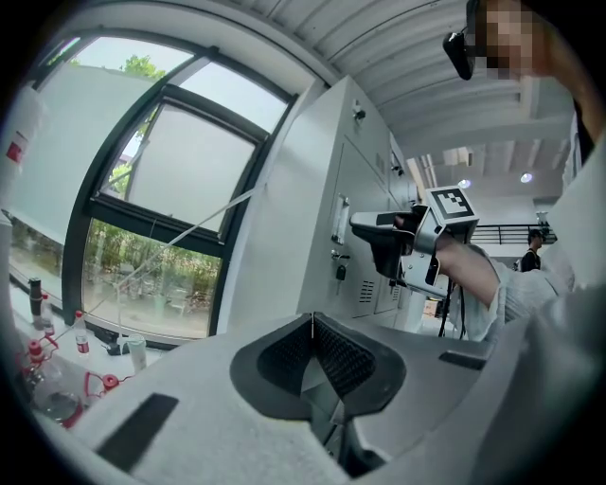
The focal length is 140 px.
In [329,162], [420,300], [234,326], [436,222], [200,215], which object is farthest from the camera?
[420,300]

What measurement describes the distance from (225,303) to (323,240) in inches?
27.63

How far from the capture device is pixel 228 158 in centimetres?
79.7

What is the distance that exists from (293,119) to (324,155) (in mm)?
723

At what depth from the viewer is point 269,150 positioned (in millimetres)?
887

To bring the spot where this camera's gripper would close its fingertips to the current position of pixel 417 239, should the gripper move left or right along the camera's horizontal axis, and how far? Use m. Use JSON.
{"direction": "right", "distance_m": 0.131}

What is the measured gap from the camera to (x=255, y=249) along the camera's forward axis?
45.7 cm

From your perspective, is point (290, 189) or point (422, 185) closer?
point (290, 189)

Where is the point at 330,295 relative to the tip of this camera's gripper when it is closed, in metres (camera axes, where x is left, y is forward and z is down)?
(-0.038, 0.167, 0.051)

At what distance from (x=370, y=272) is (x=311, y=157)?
0.36 meters

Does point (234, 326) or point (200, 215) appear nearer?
point (234, 326)

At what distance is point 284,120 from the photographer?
943 millimetres

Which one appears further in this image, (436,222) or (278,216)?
(278,216)

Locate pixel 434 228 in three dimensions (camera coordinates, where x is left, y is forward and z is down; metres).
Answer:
(-0.159, 0.146, -0.018)

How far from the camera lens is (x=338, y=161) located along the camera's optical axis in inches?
11.65

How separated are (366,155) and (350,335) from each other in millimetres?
483

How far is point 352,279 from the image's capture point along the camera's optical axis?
0.33 m

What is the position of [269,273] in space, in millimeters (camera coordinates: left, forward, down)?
(92, 332, 72)

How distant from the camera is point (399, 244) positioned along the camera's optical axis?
8.10 inches

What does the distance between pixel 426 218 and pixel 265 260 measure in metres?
0.35

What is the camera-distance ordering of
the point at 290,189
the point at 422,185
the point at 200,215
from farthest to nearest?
1. the point at 422,185
2. the point at 200,215
3. the point at 290,189

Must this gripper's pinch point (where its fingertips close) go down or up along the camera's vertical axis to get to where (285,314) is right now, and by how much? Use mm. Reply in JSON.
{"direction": "down", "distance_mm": 75}

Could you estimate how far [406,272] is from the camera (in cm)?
16.5

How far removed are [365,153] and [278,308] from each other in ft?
1.57

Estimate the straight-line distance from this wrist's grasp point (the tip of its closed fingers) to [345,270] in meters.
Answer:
0.15

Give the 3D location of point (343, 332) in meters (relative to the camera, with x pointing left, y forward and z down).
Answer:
(-0.021, 0.077, 0.054)

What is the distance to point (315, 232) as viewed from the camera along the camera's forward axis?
9.88 inches
